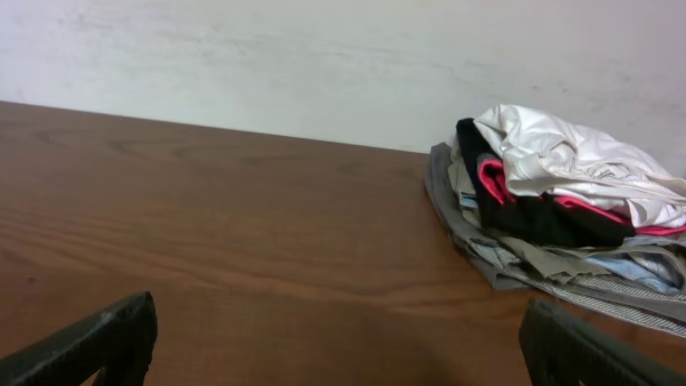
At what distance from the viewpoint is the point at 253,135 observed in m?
0.614

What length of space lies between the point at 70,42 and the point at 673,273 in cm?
81.7

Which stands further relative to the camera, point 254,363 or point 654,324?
point 654,324

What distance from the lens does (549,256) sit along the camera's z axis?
33.7 centimetres

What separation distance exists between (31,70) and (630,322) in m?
0.867

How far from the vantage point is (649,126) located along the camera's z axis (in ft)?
1.889

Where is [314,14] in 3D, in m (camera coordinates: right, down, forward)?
(-0.040, -0.254, 0.522)

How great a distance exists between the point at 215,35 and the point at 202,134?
15.2cm

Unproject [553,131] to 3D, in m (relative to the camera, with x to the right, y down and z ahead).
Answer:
(0.244, -0.071, 0.428)

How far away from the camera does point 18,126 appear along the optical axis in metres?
0.546

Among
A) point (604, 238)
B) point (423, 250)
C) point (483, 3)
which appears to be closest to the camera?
point (604, 238)

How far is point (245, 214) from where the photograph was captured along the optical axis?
1.387 ft

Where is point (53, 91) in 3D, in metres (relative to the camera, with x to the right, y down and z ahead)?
(-0.483, -0.169, 0.604)

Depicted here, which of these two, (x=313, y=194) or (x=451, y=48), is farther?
(x=451, y=48)

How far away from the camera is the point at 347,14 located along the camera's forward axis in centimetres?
52.0

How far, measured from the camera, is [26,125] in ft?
1.813

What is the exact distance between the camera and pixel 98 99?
0.607 meters

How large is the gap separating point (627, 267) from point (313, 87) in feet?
1.483

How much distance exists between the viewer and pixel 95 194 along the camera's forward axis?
1.378ft

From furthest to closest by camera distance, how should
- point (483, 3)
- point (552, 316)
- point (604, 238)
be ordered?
1. point (483, 3)
2. point (604, 238)
3. point (552, 316)

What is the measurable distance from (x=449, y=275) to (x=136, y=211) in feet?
1.114

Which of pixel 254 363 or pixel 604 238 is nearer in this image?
pixel 254 363

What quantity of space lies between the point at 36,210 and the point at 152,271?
170mm
